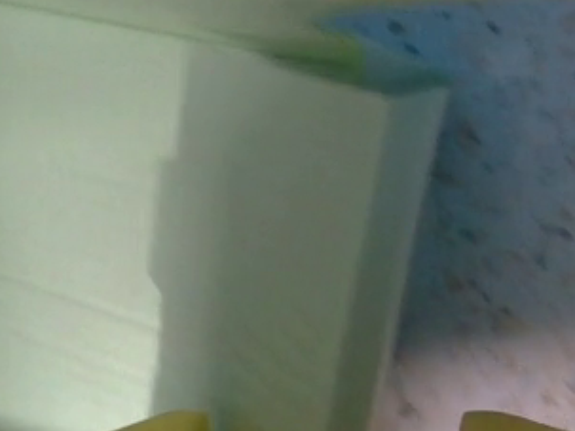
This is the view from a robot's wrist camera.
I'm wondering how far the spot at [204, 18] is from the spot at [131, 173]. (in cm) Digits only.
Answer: 3.3
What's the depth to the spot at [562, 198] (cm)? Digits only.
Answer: 10.7
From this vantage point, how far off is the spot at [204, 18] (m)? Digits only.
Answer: 0.115
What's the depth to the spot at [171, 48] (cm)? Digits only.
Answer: 12.5
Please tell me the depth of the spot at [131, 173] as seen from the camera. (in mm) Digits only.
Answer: 134
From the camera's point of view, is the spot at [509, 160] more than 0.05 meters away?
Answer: Yes.
